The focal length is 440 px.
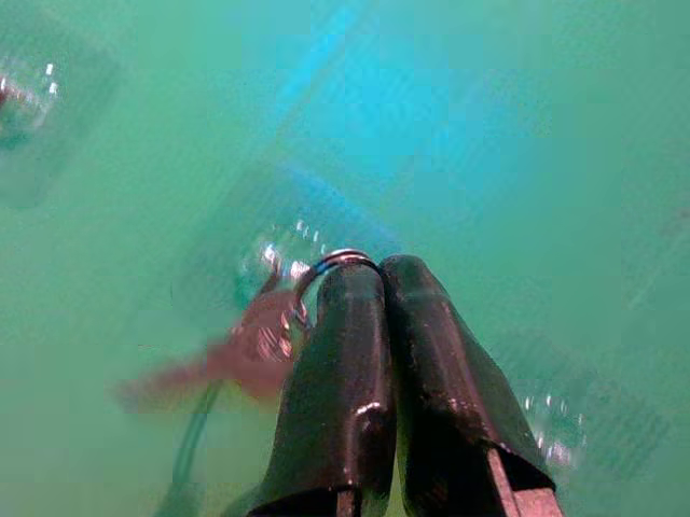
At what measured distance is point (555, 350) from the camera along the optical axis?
13.2cm

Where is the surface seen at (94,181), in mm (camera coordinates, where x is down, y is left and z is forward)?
(-22, 77, 133)

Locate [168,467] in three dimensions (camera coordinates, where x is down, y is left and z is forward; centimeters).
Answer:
(6.1, 5.0, 12.3)

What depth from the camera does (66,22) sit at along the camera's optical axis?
0.440 ft

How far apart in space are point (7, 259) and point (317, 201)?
0.313 ft

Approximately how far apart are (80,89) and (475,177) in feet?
0.411

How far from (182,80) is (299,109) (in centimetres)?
3.6

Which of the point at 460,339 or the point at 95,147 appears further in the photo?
the point at 95,147

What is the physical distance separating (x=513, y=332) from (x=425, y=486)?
7.8 centimetres

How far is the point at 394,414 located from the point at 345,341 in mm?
13

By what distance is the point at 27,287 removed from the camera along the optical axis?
0.131 metres

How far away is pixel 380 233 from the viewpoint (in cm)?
13.3

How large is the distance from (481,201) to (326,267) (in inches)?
2.07

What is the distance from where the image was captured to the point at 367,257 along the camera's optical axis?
12.5 centimetres

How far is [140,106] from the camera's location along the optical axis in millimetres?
133

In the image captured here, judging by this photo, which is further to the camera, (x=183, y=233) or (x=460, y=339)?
(x=183, y=233)

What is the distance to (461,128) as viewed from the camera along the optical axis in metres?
0.137

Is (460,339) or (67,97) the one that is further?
(67,97)

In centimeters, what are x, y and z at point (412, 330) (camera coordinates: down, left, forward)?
(1.2, -1.1, 7.1)

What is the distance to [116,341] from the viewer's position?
5.00 inches

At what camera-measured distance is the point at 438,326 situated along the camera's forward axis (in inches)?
2.77
